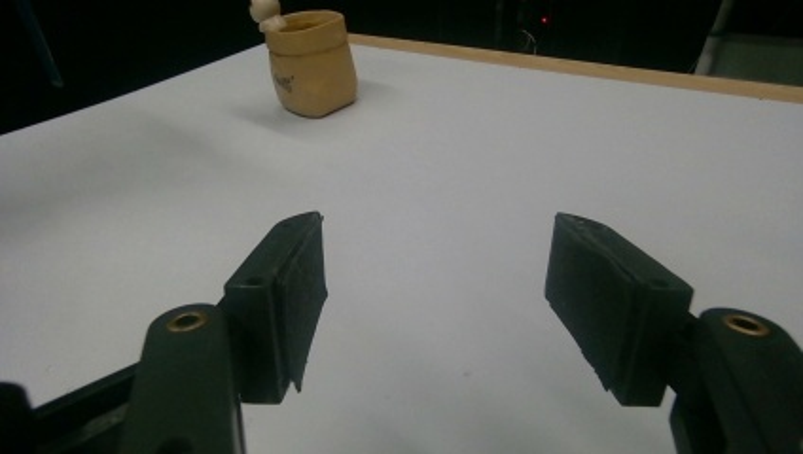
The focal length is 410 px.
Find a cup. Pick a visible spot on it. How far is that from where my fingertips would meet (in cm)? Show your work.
Where the fingertips would meet: at (433, 250), depth ≈ 11.2 cm
Cup: at (313, 72), depth ≈ 35.7 cm
Ahead = object depth − fingertip depth = 35.7 − 11.2 = 24.5 cm
Right of the fingertips ≈ -8.5 cm
Down from the fingertips ≈ -14.1 cm
Total distance = √(ahead² + right² + down²) = √(24.5² + (-8.5)² + (-14.1)²) = 29.5 cm
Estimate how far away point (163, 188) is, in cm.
31.4
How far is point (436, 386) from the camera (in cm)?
16.5
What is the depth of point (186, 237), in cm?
26.2
